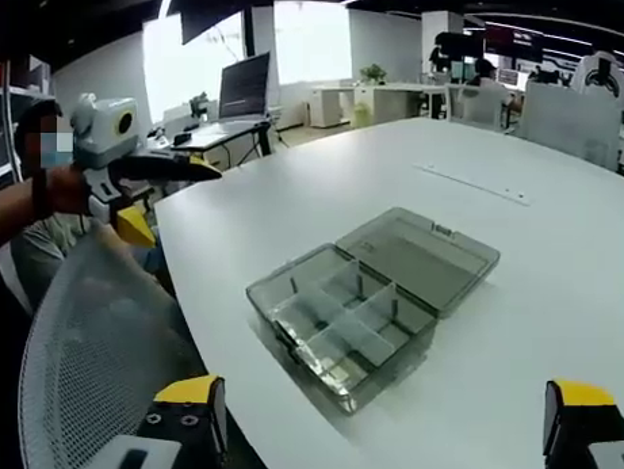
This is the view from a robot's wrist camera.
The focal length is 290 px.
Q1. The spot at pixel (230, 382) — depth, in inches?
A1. 9.8 inches

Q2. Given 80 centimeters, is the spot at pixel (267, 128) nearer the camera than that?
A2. nope

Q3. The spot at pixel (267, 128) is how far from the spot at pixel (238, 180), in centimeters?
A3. 41.1 centimeters

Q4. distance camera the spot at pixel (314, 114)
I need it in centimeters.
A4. 469.4 centimeters

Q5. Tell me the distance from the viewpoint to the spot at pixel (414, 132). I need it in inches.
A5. 38.5 inches

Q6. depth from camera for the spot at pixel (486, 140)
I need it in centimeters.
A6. 83.7 centimeters

